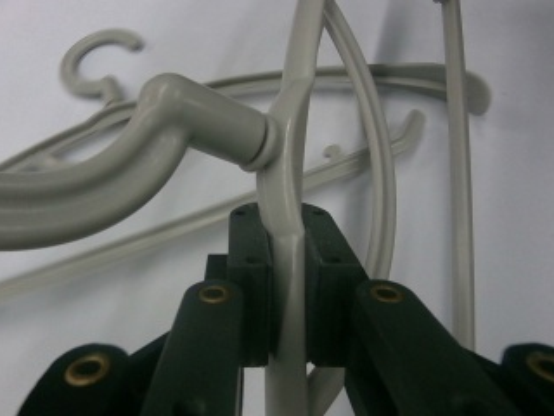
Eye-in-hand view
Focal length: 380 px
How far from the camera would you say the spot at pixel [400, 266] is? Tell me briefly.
It's 20.7 cm away.
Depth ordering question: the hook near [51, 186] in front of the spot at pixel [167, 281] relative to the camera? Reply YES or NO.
YES
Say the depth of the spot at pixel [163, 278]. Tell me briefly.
The spot at pixel [163, 278] sits about 20.4 cm away.
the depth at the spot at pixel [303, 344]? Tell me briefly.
8.3 cm from the camera.
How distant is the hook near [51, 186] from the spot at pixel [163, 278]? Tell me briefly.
Straight line: 15.0 cm.
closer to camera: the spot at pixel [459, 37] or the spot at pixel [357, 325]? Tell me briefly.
The spot at pixel [357, 325], I think.
